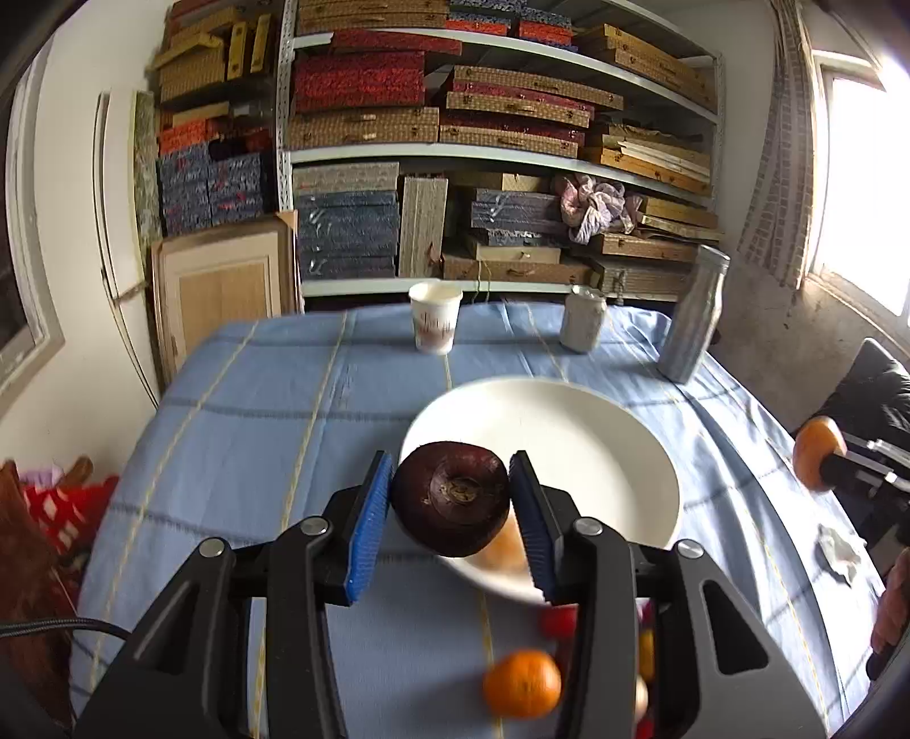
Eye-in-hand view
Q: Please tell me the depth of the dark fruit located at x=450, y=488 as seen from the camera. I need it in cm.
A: 10.9 cm
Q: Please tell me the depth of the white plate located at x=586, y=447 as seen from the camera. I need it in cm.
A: 34.4 cm
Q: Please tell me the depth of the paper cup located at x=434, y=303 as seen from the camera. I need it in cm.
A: 44.2 cm
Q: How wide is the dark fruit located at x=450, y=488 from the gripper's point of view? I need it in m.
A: 0.039 m
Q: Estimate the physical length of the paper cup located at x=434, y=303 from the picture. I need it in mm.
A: 105 mm
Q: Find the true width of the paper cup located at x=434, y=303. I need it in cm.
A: 5.9 cm
